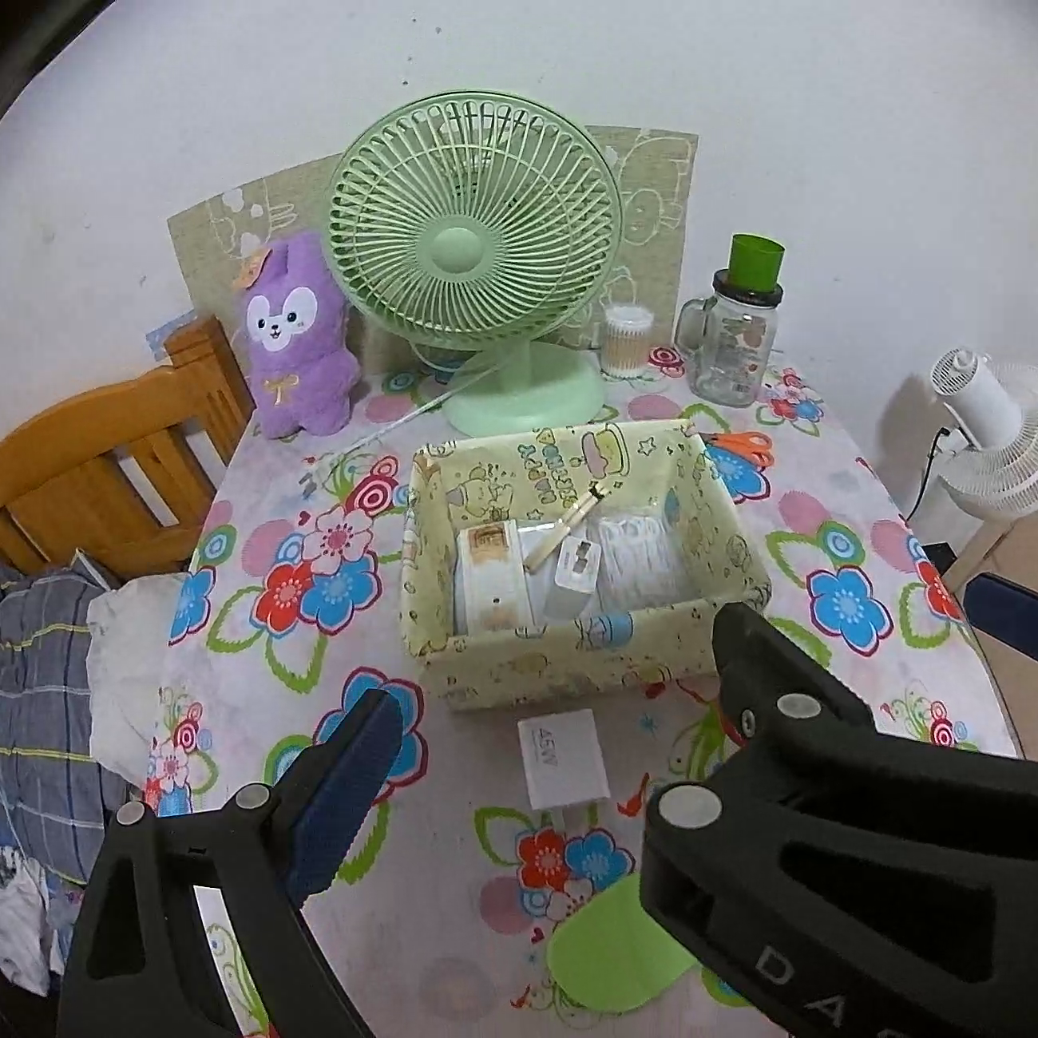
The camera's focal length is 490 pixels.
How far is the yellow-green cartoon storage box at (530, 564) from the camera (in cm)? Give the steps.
Real size ≈ 19.6 cm
Opposite edges: (402, 583), (742, 534)
Size in the image = √((742 − 402)² + (583 − 534)²) = 344 px
Depth = focal length × real size ÷ size in the image = 490 × 19.6 ÷ 344 = 27.9 cm
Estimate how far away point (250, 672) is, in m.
0.309
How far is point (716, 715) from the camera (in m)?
0.308
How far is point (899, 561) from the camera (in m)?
0.390
